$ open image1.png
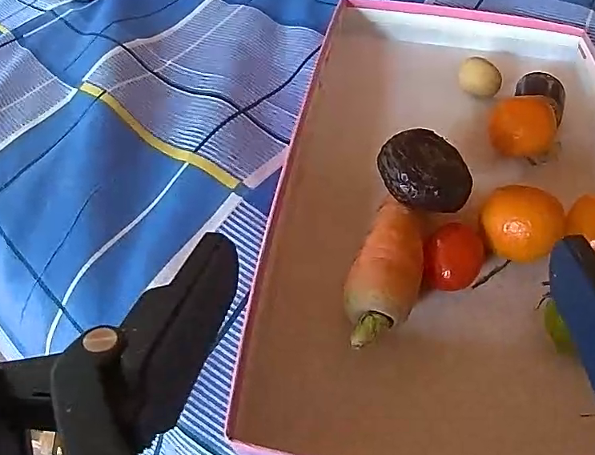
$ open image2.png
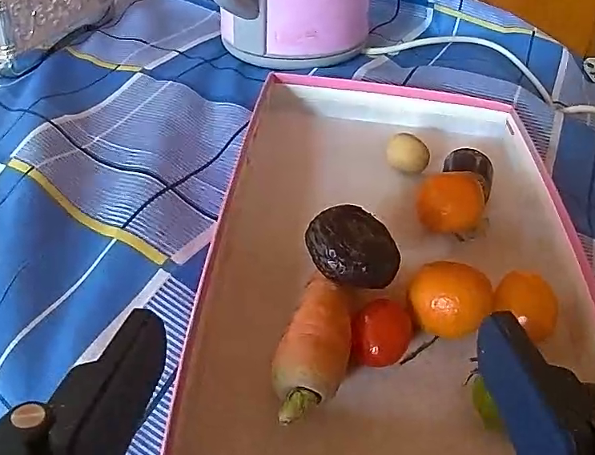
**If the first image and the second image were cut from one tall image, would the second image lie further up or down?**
up

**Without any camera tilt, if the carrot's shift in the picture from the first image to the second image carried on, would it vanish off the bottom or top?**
bottom

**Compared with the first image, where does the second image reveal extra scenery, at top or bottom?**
top

